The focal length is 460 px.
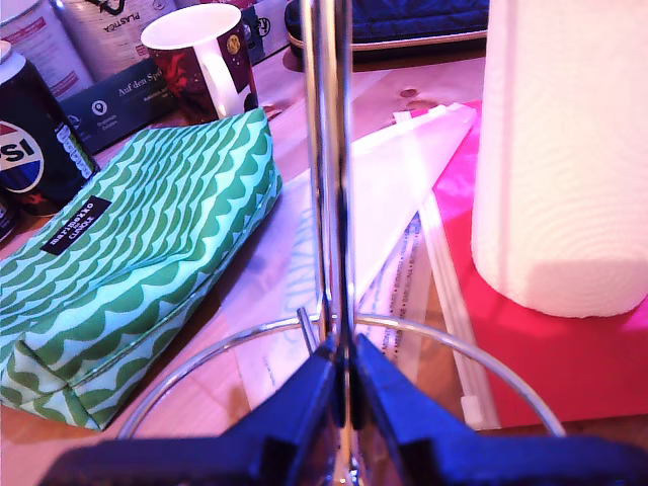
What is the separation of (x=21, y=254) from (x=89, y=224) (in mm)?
45

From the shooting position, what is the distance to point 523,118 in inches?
6.51

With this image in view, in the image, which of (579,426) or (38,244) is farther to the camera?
(38,244)

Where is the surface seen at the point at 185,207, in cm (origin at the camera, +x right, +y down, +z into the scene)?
(-8.7, -2.5, 27.5)

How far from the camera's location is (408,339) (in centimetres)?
23.4

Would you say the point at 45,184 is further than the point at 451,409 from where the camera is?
Yes

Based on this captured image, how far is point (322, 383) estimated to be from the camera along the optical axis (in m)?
0.100

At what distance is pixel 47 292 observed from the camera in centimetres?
27.3

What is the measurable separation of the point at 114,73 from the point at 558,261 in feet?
1.256

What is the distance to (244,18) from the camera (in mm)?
450

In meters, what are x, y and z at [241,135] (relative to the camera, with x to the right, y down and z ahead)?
(-0.057, -0.072, 0.292)

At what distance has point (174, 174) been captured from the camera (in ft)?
0.987

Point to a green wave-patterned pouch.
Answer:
(131, 252)

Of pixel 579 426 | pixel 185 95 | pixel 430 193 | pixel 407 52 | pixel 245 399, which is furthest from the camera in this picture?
pixel 407 52

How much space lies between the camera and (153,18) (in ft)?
1.280

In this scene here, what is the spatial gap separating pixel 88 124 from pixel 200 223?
210mm

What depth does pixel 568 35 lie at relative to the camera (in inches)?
5.34

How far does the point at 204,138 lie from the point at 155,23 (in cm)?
14.3
